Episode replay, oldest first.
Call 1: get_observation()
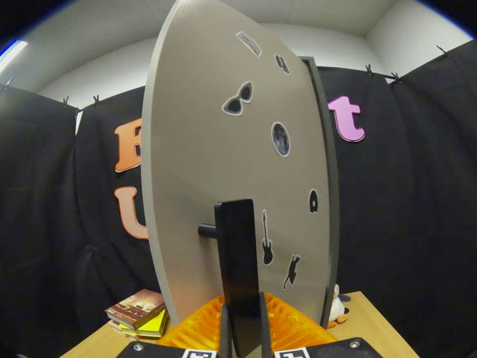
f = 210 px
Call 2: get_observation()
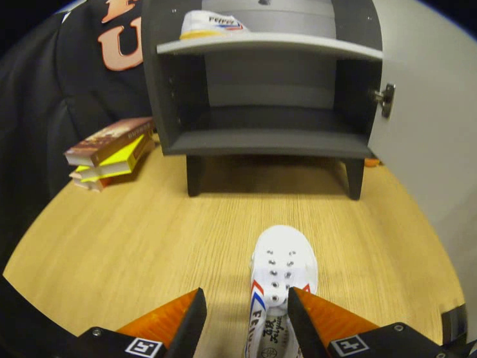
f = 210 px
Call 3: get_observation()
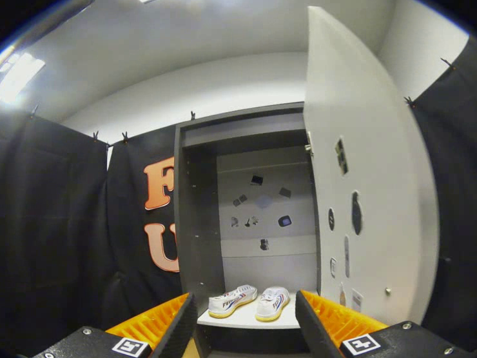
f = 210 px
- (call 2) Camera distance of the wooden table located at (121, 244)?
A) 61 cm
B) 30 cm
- B
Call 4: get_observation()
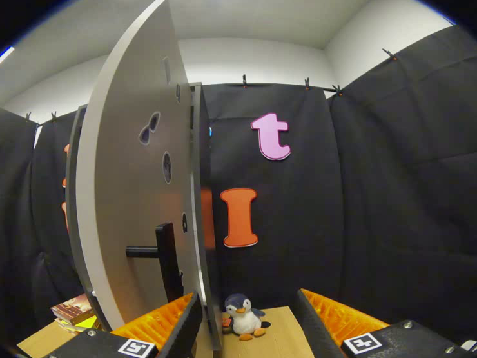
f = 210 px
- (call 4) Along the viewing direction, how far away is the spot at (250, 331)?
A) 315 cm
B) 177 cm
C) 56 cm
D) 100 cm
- C
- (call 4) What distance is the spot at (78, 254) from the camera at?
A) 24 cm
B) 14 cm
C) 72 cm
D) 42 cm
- D
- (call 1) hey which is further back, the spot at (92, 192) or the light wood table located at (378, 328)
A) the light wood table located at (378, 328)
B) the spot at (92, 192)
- B
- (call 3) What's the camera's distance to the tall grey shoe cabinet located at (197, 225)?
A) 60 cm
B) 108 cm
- A
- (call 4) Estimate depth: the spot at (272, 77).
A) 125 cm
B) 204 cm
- A
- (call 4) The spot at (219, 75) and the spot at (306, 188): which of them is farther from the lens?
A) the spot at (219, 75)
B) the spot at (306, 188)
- A
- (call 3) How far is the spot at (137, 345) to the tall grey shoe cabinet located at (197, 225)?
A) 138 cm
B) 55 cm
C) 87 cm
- B
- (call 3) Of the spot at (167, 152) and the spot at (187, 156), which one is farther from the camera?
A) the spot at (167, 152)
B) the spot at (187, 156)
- A
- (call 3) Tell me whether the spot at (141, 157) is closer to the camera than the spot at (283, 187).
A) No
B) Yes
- A
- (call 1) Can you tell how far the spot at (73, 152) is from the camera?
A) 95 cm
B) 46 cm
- A
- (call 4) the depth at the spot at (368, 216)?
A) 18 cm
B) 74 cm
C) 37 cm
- B
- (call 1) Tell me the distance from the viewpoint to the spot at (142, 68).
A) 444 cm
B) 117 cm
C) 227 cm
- B
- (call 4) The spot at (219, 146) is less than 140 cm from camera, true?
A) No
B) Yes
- B
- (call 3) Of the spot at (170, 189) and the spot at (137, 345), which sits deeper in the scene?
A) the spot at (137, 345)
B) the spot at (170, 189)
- B
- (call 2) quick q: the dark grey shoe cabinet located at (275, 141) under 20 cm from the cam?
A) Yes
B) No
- B
